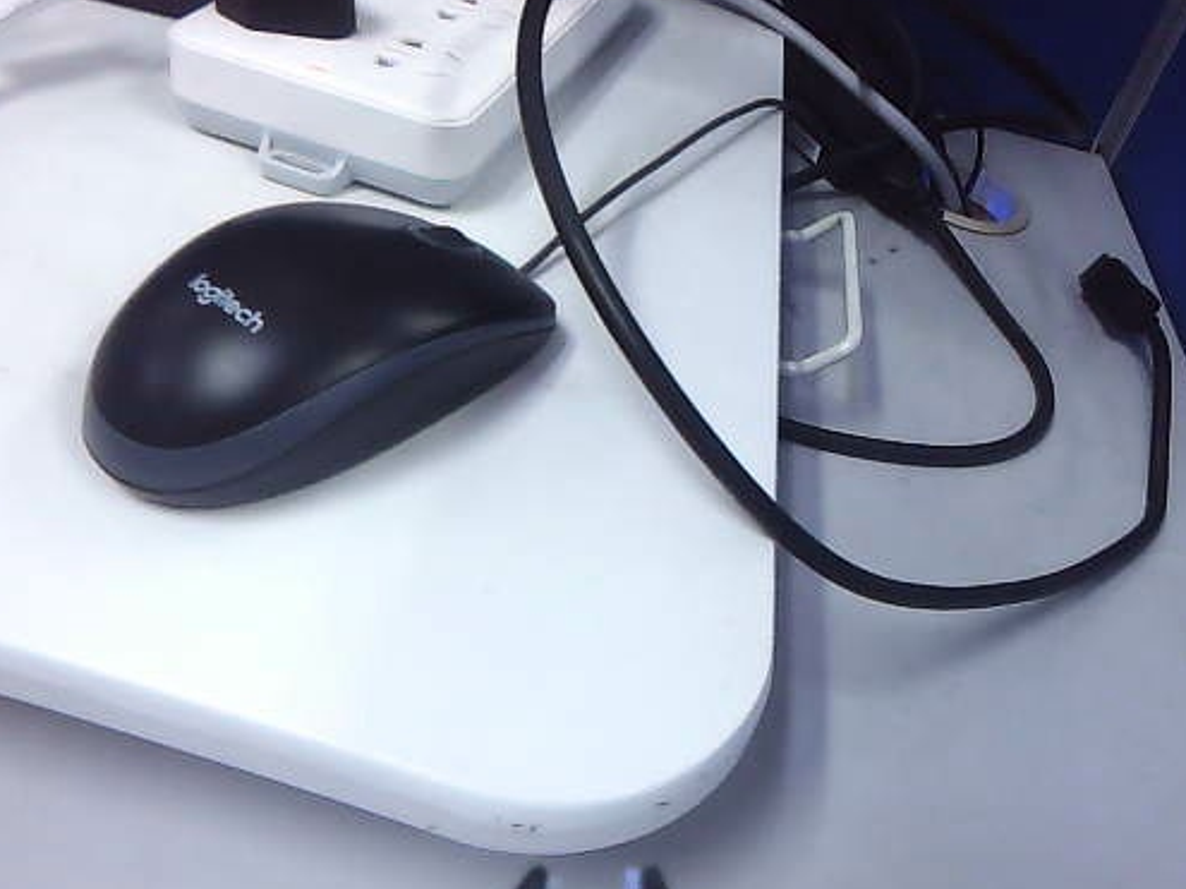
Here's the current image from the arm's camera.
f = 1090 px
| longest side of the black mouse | 9.5 cm. |
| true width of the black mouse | 5.9 cm. |
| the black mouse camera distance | 21.6 cm. |
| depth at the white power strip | 33.2 cm. |
